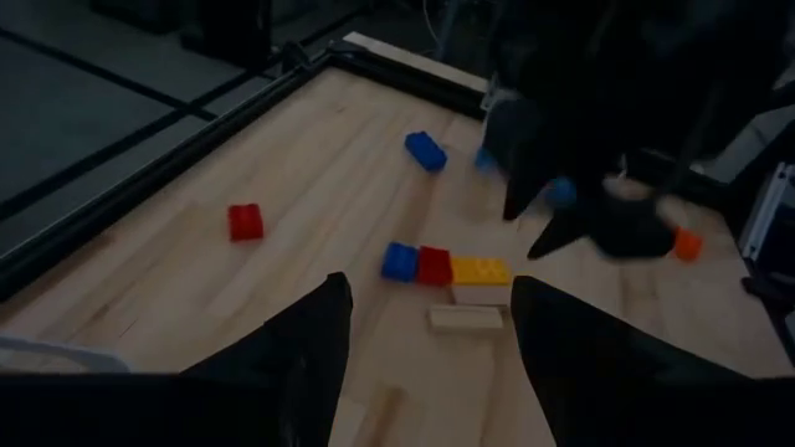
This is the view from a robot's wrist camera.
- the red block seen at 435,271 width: 0.034 m
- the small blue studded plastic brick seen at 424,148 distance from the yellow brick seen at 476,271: 0.223 m
